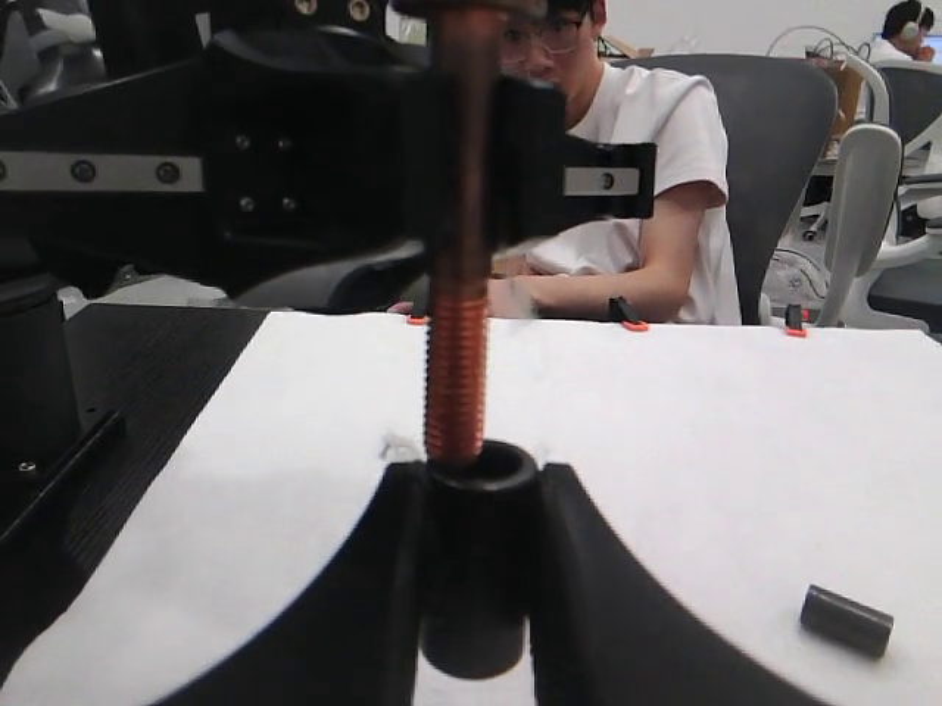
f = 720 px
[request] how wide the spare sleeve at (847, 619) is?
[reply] 1.9 cm
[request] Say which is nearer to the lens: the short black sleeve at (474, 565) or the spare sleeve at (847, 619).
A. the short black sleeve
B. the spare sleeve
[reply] A
